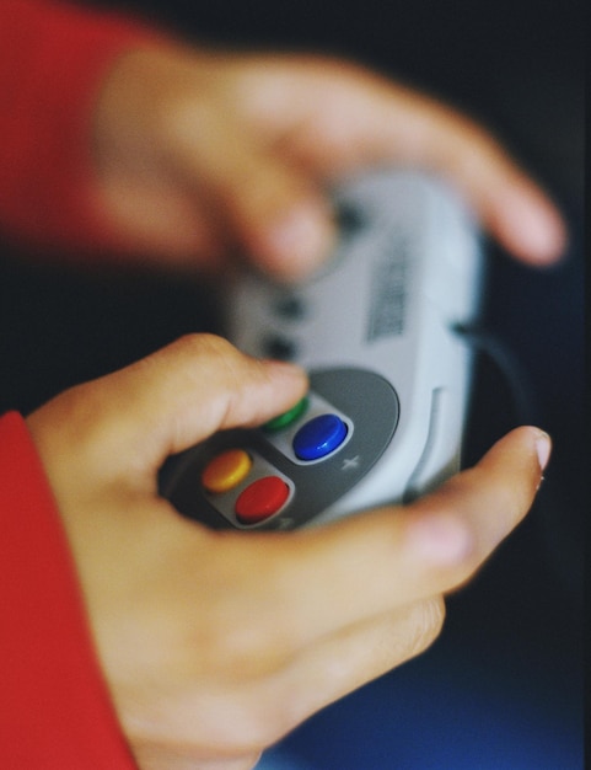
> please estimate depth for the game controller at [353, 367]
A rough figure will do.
roughly 0.29 metres
